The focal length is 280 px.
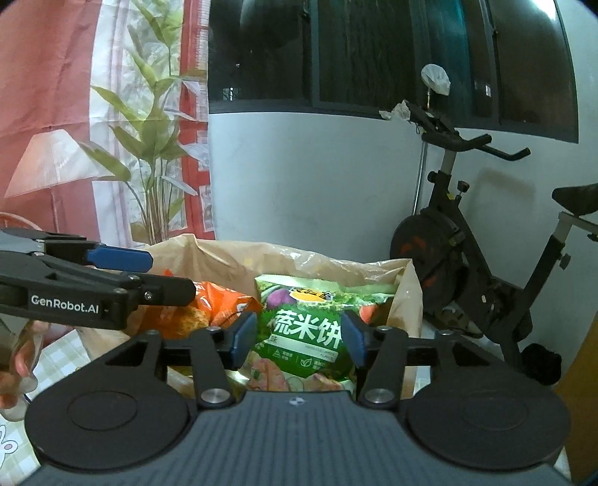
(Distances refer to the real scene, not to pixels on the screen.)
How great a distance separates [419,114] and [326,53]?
2.053 feet

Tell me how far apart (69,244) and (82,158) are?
0.459 metres

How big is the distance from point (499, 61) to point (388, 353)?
161.0 cm

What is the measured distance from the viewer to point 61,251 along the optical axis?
0.481ft

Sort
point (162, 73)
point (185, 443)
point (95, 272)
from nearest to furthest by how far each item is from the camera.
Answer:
point (185, 443) → point (95, 272) → point (162, 73)

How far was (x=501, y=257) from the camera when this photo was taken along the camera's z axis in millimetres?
1026

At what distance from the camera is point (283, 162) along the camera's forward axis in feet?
3.790

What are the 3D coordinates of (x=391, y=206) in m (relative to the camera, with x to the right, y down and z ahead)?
(0.503, -0.215, 1.424)

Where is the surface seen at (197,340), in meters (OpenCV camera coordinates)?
(-0.033, 0.031, 0.084)

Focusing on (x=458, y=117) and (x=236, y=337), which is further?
(x=458, y=117)

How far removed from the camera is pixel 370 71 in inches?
51.41

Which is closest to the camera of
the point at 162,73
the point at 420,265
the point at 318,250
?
the point at 162,73

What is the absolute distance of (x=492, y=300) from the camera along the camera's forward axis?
2.514 feet

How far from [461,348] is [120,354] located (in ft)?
0.350

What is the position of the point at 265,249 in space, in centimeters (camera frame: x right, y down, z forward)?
(-3.6, 0.2, 30.6)

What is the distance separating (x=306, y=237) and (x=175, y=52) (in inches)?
37.71

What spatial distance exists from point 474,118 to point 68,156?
1.683 meters

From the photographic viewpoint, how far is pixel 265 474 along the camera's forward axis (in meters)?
0.034

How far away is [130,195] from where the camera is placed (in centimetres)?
58.2

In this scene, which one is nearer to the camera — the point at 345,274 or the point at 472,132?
the point at 345,274

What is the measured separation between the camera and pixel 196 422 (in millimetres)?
46

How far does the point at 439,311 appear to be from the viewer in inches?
48.61

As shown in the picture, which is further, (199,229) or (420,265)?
(420,265)
